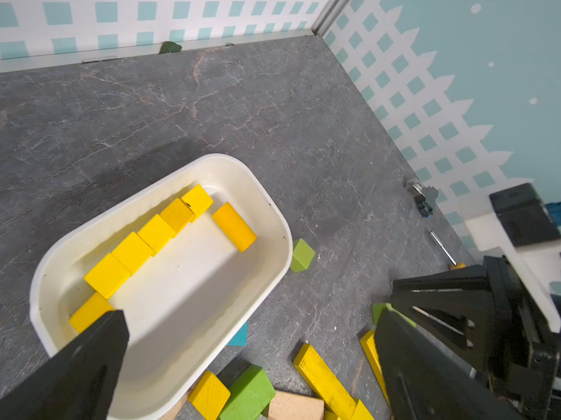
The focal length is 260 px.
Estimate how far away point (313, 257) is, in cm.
40.6
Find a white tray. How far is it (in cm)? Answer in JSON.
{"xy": [192, 295], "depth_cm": 30.9}
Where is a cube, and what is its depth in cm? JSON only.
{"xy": [109, 274], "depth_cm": 25.8}
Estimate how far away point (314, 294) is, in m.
0.38
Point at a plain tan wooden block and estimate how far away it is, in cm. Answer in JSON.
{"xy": [298, 404], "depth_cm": 30.1}
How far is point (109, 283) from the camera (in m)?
0.26
